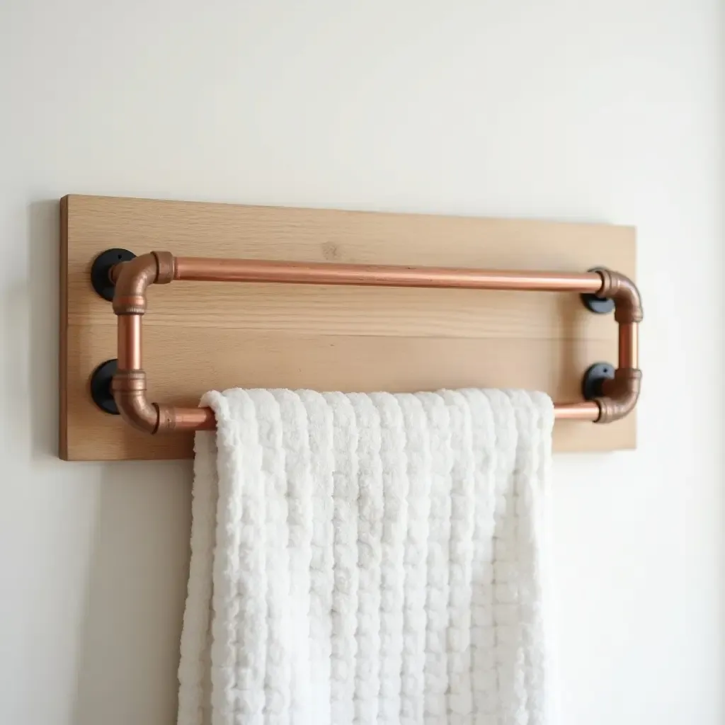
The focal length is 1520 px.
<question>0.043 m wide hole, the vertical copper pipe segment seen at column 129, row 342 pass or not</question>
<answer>yes</answer>
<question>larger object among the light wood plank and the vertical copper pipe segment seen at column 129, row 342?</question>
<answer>the light wood plank</answer>
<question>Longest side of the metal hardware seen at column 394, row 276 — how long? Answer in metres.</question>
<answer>0.44 m</answer>
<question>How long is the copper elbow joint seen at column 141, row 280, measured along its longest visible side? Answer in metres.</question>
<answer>0.07 m</answer>
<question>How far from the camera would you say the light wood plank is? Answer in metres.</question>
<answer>1.35 m</answer>
